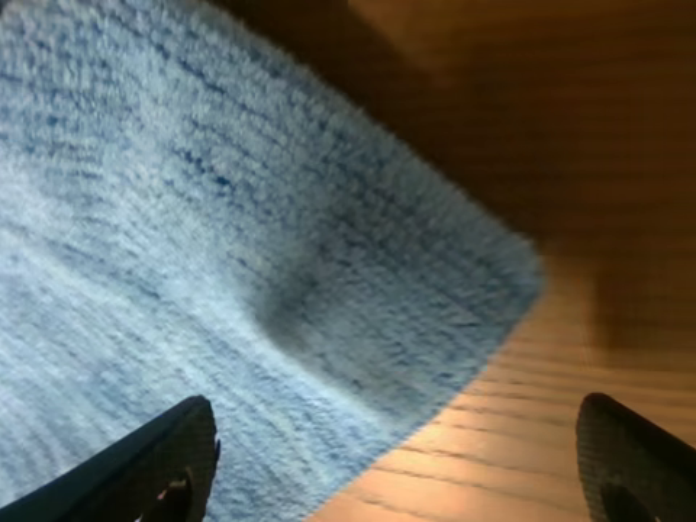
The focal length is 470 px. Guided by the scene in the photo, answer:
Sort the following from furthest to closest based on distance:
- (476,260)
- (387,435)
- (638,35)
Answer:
(387,435) → (476,260) → (638,35)

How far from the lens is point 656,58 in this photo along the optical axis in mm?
84

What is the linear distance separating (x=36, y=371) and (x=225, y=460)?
0.237ft

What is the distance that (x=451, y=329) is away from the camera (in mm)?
113

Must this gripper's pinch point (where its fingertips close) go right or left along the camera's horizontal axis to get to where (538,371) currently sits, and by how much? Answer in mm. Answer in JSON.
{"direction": "right", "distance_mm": 38}

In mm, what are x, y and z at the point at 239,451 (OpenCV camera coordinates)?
(-32, 58, 145)

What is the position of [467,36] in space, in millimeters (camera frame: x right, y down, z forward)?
(25, -46, 94)

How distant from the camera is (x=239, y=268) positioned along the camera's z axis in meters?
0.125

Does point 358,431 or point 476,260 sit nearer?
point 476,260

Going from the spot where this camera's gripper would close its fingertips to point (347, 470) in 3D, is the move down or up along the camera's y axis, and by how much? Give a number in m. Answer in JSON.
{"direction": "down", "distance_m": 0.026}

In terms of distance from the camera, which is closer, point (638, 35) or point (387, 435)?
point (638, 35)

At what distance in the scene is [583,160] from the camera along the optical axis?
0.094 meters

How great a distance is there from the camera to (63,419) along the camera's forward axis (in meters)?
0.169

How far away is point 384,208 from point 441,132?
0.071 feet

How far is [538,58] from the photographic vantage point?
0.299 ft

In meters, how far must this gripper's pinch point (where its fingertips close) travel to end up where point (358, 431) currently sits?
0.039

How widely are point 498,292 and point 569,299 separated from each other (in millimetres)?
16

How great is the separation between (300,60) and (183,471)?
88 millimetres

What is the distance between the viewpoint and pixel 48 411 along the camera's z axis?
0.560 feet

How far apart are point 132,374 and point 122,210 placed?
2.10 inches

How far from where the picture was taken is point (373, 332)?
12.0 cm

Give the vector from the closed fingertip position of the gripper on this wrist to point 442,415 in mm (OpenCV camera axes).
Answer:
(17, 6, 28)

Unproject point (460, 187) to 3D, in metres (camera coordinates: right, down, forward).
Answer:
(0.025, -0.016, 0.104)

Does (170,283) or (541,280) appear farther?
(170,283)

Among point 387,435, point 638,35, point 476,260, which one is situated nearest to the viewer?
point 638,35

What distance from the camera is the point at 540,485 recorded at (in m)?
0.119

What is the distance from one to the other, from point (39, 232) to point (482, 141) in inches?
5.00
